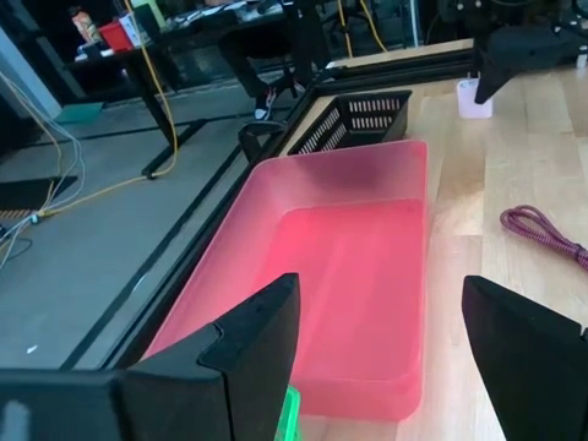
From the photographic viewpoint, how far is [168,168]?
272.7cm

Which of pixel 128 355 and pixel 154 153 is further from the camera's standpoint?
pixel 154 153

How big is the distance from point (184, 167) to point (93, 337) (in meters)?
1.279

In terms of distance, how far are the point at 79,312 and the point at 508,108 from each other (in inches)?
75.41

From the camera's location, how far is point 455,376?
10.25 inches

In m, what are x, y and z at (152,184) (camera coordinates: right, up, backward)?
(-0.890, 0.229, -2.626)

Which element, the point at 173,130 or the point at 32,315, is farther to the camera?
the point at 173,130

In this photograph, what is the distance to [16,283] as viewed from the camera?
88.10 inches

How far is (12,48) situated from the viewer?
381.9 centimetres

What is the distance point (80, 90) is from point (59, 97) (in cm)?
22.7

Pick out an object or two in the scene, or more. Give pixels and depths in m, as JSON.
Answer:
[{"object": "pink bin", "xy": [344, 276], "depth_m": 0.367}]

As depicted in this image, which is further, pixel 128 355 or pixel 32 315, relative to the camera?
pixel 32 315

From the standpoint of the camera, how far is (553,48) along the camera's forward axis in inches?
14.33

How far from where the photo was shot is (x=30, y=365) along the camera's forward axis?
1694mm

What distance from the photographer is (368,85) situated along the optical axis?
2.216 feet

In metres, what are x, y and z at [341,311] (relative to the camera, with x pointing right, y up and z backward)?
(0.041, -0.078, -0.337)

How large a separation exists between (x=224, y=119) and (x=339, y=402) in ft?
9.984

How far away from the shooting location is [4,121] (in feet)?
12.841
